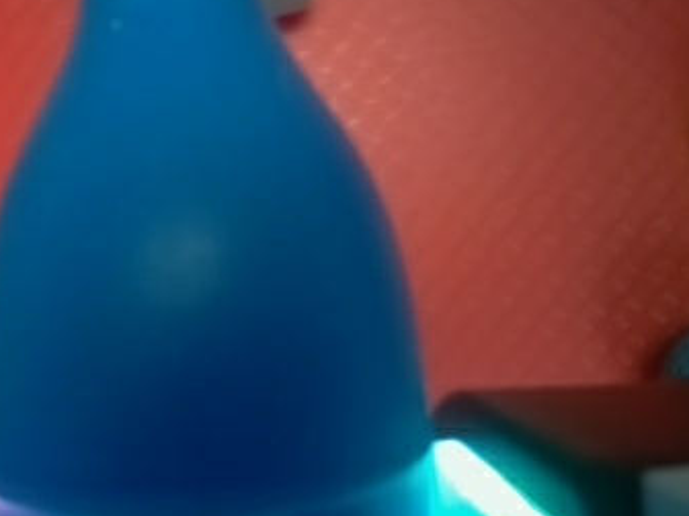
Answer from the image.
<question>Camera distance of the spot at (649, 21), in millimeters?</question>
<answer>218 millimeters</answer>
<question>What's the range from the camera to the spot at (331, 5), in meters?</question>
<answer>0.210 meters</answer>
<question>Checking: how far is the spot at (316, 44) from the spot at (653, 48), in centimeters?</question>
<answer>10.2 centimeters</answer>
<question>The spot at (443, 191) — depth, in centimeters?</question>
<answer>21.7 centimeters</answer>
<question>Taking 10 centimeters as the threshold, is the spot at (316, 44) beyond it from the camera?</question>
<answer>Yes</answer>
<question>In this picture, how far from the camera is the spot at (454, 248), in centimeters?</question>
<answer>21.9 centimeters</answer>
